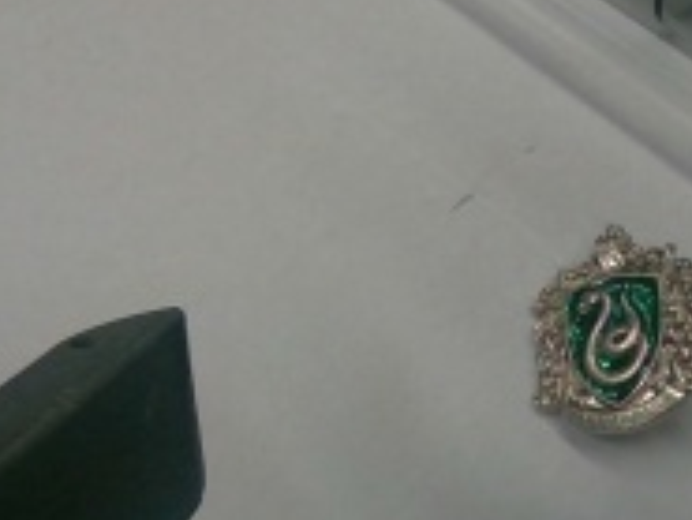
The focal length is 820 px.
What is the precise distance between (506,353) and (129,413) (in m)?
0.088

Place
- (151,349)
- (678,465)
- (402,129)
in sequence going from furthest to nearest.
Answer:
(402,129)
(678,465)
(151,349)

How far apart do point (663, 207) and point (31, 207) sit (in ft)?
0.444

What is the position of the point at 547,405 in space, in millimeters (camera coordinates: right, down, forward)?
(37, 27, 144)

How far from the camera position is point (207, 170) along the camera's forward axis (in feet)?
0.616

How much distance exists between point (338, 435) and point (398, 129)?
69mm

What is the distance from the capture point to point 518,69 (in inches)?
7.17

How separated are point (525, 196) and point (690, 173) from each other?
0.115ft

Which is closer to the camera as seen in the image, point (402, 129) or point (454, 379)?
point (454, 379)

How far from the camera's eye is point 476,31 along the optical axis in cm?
18.9

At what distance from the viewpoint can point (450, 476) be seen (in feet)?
0.475

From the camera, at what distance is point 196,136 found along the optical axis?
0.193 meters

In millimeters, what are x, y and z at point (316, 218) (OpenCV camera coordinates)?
(-5, -9, 176)

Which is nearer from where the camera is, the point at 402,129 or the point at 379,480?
the point at 379,480

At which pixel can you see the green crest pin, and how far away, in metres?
(619, 334), 0.139 metres

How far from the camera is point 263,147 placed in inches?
7.37

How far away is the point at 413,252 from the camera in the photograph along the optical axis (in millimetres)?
167

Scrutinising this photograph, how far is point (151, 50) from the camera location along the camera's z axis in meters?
0.208
